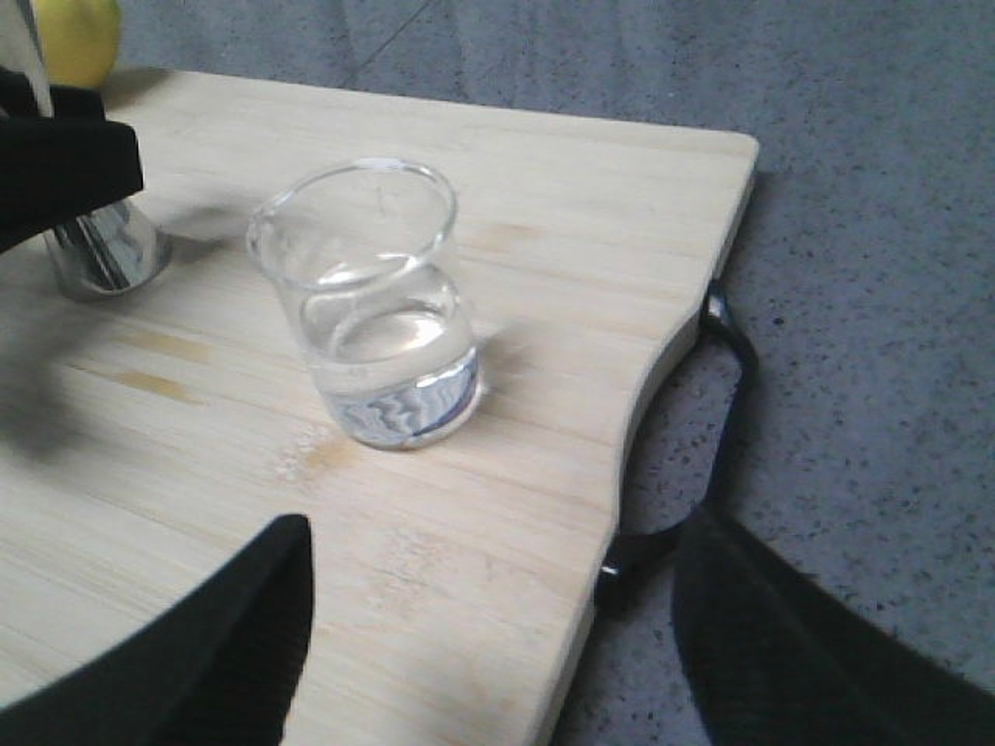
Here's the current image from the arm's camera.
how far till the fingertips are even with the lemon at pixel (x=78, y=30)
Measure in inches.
Ignoring sideways offset, the lemon at pixel (x=78, y=30) is ahead of the fingertips along the gripper's axis by 10.9 in.
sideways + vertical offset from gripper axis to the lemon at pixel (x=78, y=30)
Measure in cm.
To line the gripper up with the lemon at pixel (x=78, y=30) in its own frame, it should move 18.7 cm left and 8.7 cm up.
